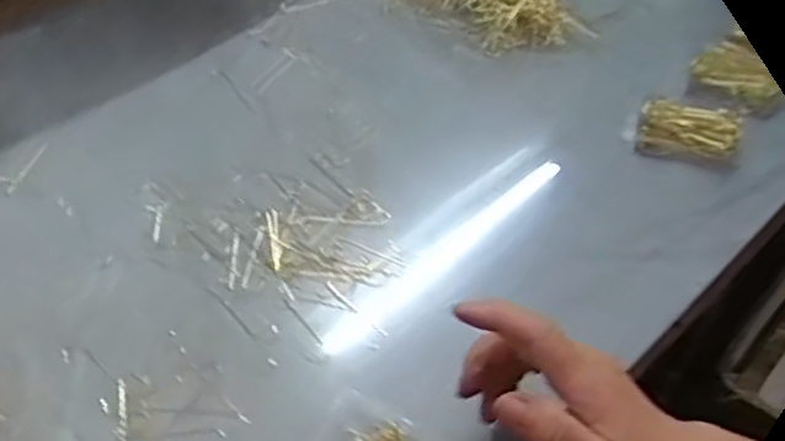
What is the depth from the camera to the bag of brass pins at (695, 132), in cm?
59.6
